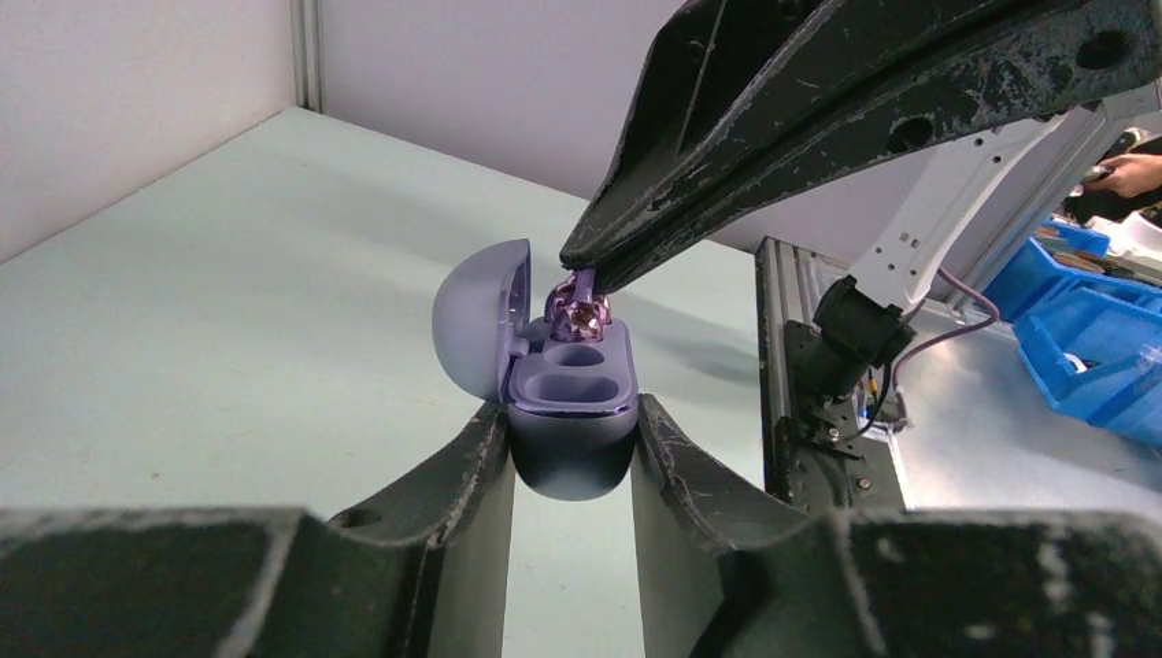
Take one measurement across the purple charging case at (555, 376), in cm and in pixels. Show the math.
Real size ≈ 6.4 cm
Endpoints: (470, 258), (624, 471)
Apparent size = √((624 − 470)² + (471 − 258)²) = 263 px
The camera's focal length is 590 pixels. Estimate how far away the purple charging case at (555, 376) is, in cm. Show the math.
Depth = focal length × real size / apparent size = 590 × 6.4 / 263 = 14.4 cm
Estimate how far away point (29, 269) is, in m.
0.512
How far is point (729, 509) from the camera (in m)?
0.077
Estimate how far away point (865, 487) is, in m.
0.557
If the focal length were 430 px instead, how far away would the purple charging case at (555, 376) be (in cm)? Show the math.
Depth = focal length × real size / apparent size = 430 × 6.4 / 263 = 10.5 cm
